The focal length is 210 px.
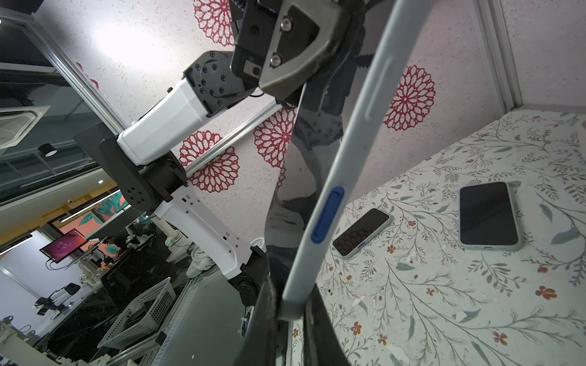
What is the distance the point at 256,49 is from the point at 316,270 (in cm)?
15.0

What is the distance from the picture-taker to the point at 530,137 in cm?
44.8

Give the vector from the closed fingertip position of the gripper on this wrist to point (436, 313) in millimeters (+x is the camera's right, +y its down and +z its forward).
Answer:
(216, 136, 209)

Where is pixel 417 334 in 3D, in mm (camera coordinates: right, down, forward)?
(185, 212, 298)

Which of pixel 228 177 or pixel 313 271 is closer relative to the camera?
pixel 313 271

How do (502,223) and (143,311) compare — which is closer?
(502,223)

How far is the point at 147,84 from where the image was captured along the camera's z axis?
631 mm

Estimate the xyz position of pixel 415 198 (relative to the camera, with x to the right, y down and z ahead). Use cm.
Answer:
(31.2, 4.5, 51.1)

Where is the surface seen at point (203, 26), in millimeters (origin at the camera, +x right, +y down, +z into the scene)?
(-244, -397, 570)

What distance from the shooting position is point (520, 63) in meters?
0.526

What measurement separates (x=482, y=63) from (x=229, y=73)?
0.730m

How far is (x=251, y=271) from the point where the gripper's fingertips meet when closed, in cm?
34.3

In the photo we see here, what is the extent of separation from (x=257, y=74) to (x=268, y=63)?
1.08 inches

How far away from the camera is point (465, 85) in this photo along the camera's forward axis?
1.965 feet

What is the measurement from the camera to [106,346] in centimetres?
104.1

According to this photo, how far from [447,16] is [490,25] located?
0.352 feet

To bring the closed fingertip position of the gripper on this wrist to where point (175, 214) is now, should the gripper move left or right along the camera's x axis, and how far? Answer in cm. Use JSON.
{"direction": "left", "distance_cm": 20.6}

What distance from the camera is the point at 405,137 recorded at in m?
0.659

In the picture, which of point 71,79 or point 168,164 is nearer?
point 168,164

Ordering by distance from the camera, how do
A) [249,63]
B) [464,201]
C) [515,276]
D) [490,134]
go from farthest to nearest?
[490,134] → [464,201] → [515,276] → [249,63]

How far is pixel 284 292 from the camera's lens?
86mm

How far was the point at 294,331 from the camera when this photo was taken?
419 mm

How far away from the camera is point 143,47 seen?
0.595 metres

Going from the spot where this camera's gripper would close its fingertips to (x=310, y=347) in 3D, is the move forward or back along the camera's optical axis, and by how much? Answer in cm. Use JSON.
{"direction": "back", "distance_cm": 3.0}

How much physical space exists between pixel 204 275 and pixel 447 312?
884mm

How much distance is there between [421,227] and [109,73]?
94.6 centimetres

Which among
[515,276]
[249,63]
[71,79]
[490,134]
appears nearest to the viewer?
[249,63]
